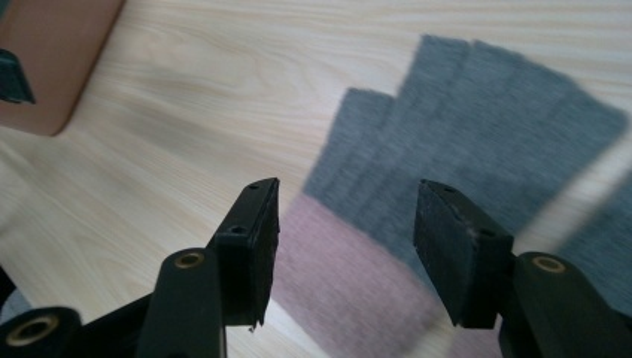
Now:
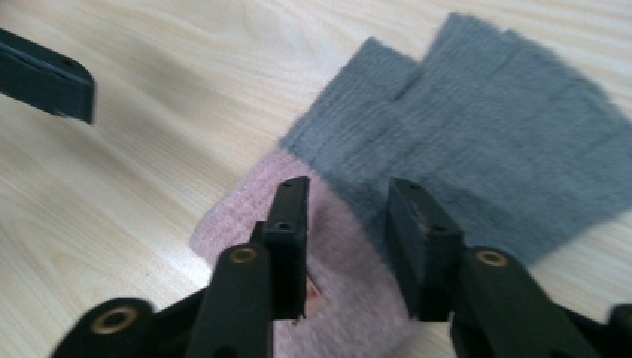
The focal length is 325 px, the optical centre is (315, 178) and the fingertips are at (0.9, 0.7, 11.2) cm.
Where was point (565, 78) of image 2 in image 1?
[531, 73]
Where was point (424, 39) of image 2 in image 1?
[404, 61]
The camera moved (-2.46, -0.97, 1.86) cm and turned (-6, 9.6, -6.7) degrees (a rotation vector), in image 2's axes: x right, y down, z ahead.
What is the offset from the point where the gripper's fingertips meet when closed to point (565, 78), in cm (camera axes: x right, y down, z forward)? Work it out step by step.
Match in image 1: (531, 73)
Lens distortion: small
Without the rotation = (531, 73) rotated by (6, -9.6, 6.7) degrees = (477, 68)
Disparity in x = 477 - 565 = -88 px
Pixels from centre = 477 - 315 = 162 px
Depth = (focal length * move right - pixels from centre * move ahead) / disparity = (325 * (-2.46) - 162 * 1.86) / (-88) = (-799.5 - 301.32) / (-88) = -1100.82 / (-88) = 12.5 cm
Right of the camera = (x - centre x) * depth / focal length = (565 - 315) * 12.5 / 325 = 9.6 cm
Down from the camera = (y - centre y) * depth / focal length = (78 - 178) * 12.5 / 325 = -3.8 cm
From the fingertips = (right, down, depth) - fingertips = (9.6, -3.8, 12.5) - (0.9, 0.7, 11.2) = (8.7, -4.5, 1.3) cm
Would closing now pinch that exact spot? no
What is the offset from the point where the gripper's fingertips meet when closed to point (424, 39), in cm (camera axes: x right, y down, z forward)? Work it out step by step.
Match in image 1: (404, 61)
Lens distortion: small
Without the rotation = (404, 61) rotated by (6, -9.6, 6.7) degrees = (365, 34)
Disparity in x = 365 - 424 = -59 px
Pixels from centre = 365 - 315 = 50 px
Depth = (focal length * move right - pixels from centre * move ahead) / disparity = (325 * (-2.46) - 50 * 1.86) / (-59) = (-799.5 - 93) / (-59) = -892.5 / (-59) = 15.1 cm
Right of the camera = (x - centre x) * depth / focal length = (424 - 315) * 15.1 / 325 = 5.1 cm
Down from the camera = (y - centre y) * depth / focal length = (39 - 178) * 15.1 / 325 = -6.5 cm
From the fingertips = (right, down, depth) - fingertips = (5.1, -6.5, 15.1) - (0.9, 0.7, 11.2) = (4.2, -7.2, 3.9) cm
Would closing now pinch that exact spot? no
